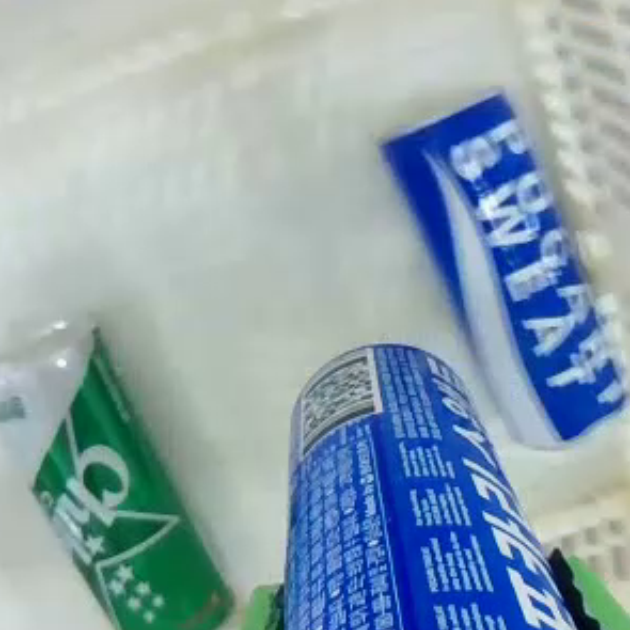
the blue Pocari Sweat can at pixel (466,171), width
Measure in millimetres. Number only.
48

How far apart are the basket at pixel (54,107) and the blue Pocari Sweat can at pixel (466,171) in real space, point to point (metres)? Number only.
0.162

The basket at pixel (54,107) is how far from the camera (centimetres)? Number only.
26.9

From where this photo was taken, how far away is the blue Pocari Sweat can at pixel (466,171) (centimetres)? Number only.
25.1

